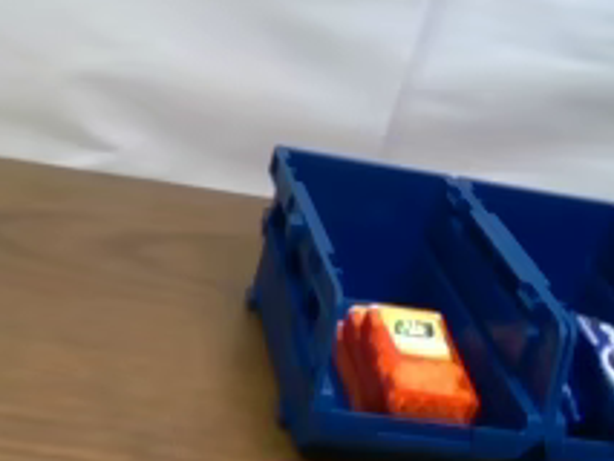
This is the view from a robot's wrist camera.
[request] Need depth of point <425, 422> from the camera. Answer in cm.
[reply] 38.9 cm
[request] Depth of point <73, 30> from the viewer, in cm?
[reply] 56.2 cm
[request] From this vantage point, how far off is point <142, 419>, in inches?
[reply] 15.5 in
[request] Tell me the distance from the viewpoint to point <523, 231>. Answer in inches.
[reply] 21.3 in
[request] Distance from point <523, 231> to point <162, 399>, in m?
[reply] 0.233 m
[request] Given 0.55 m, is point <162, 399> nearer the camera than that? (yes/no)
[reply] yes
